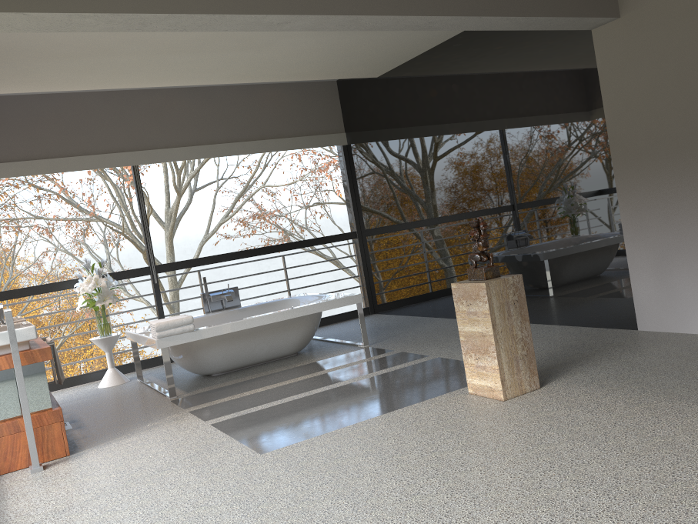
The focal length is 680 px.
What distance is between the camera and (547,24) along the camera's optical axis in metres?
4.70

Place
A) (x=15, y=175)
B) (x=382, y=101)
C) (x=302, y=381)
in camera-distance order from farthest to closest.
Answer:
(x=382, y=101), (x=15, y=175), (x=302, y=381)

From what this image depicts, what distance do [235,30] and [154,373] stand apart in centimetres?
429

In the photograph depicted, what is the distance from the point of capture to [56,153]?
7013mm

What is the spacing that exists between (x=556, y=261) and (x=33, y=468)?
422 centimetres

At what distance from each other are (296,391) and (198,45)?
2850mm

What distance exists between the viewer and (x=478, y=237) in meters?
4.09

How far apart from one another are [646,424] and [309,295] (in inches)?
174

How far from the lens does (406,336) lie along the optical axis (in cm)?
667

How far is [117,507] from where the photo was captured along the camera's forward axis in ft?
10.9

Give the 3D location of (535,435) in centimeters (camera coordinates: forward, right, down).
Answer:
(331, 90, 84)

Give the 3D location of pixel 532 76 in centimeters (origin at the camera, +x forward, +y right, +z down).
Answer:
(570, 154, -156)

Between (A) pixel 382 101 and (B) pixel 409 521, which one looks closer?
(B) pixel 409 521

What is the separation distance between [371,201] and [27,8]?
5.60m

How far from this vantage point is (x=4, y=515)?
3486 millimetres

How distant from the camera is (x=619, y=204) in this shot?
515 cm

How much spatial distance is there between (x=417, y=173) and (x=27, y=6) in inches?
192

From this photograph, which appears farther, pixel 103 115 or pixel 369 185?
pixel 369 185

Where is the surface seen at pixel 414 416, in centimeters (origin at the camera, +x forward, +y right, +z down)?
(396, 38, 89)

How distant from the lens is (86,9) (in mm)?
3138

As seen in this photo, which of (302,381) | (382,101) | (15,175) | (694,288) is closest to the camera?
(694,288)

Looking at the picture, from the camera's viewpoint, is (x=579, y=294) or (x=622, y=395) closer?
(x=622, y=395)

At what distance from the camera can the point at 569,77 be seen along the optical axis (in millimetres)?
5349
